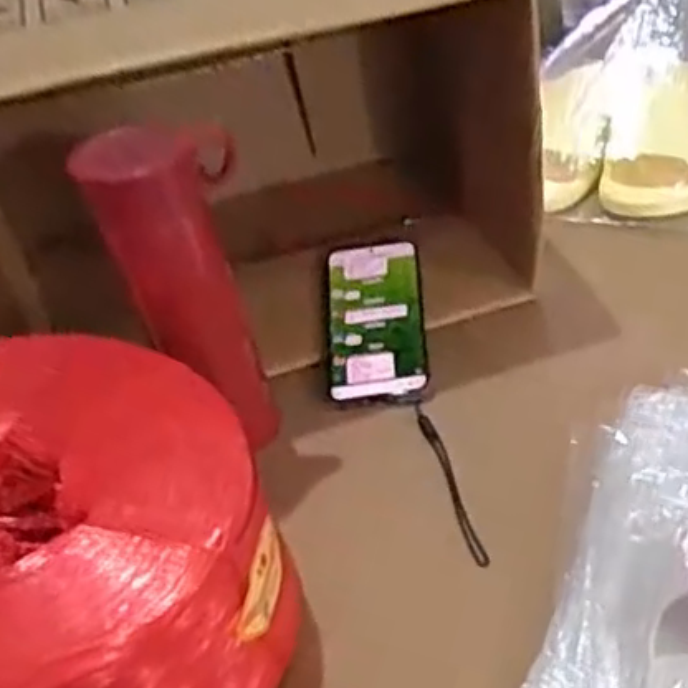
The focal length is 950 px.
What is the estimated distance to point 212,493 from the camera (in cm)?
49.7

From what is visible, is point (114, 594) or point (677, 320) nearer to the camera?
point (114, 594)

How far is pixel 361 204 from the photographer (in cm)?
101.0

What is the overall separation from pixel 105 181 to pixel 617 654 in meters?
0.41

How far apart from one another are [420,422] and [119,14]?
332 millimetres

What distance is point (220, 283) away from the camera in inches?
26.02

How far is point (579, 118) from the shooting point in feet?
2.92

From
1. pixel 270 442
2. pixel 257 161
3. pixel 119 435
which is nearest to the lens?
pixel 119 435

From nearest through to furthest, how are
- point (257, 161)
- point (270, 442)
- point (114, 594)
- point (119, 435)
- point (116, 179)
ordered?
1. point (114, 594)
2. point (119, 435)
3. point (116, 179)
4. point (270, 442)
5. point (257, 161)

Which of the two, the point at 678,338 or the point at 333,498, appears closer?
the point at 333,498

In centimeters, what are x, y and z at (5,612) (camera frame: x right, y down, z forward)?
(-15.9, 12.9, 47.0)

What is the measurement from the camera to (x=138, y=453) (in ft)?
1.75

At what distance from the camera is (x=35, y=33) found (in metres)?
0.70

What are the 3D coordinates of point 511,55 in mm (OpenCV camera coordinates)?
(120, -199, 695)

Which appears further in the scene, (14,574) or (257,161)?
(257,161)

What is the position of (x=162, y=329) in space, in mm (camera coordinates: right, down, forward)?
(-113, -6, 651)

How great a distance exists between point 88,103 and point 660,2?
1.713ft

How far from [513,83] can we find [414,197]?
31.7 centimetres

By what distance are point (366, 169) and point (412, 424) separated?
380mm

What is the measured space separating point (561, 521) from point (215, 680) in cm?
23.6

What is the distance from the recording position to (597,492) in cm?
58.9

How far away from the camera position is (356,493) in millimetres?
644

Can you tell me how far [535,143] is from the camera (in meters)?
0.72
